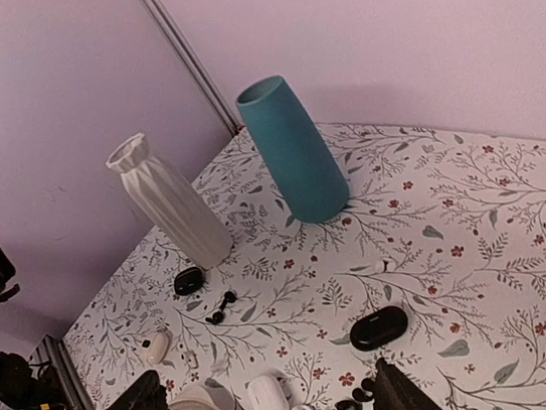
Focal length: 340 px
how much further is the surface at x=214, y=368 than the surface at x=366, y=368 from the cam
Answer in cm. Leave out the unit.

8.6

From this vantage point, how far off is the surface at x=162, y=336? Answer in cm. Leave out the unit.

47.9

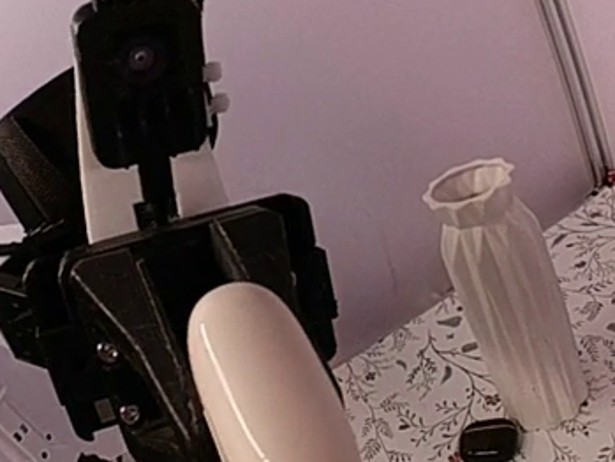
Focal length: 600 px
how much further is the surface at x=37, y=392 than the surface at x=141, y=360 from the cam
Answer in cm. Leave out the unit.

51.2

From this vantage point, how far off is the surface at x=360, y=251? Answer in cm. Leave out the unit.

76.2

